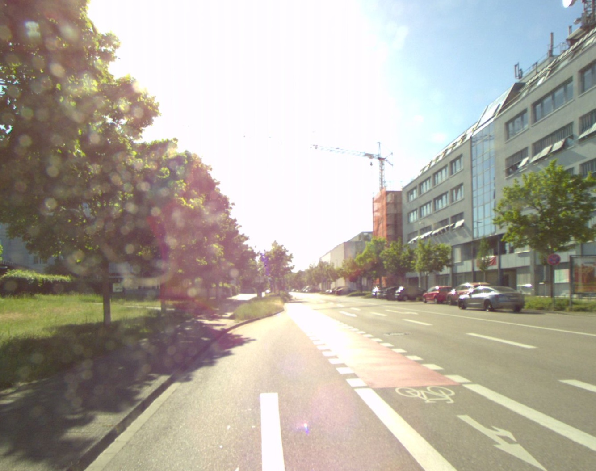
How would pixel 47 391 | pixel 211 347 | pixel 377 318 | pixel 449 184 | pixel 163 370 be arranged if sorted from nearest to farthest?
1. pixel 47 391
2. pixel 163 370
3. pixel 211 347
4. pixel 377 318
5. pixel 449 184

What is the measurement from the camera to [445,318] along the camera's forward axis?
742 inches

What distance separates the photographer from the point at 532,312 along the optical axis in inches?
886

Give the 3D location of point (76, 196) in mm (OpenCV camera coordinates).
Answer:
(-4408, -756, 7947)

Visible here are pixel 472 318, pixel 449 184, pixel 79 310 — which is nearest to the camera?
pixel 472 318

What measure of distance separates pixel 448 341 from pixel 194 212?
31.3ft

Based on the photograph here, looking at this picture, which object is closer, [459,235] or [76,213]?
[76,213]

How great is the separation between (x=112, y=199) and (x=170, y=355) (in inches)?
217

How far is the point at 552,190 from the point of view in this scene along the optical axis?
23.7 m

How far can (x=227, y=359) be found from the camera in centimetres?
956

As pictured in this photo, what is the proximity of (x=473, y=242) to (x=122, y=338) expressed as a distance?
147ft

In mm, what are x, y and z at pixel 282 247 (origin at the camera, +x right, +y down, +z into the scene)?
(-2288, 1731, 52958)

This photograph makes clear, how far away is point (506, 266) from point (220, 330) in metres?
35.8

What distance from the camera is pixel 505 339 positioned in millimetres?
11661

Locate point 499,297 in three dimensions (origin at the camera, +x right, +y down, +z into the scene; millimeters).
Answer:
(10784, 3462, 22517)

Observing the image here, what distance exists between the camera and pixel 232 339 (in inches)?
528

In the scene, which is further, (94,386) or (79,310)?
(79,310)

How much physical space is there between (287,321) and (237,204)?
7477mm

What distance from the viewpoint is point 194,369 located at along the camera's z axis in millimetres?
8383

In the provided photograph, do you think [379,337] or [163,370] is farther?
[379,337]

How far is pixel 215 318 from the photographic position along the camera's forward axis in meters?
20.3

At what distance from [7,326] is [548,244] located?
2664 cm

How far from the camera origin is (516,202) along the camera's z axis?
24603mm
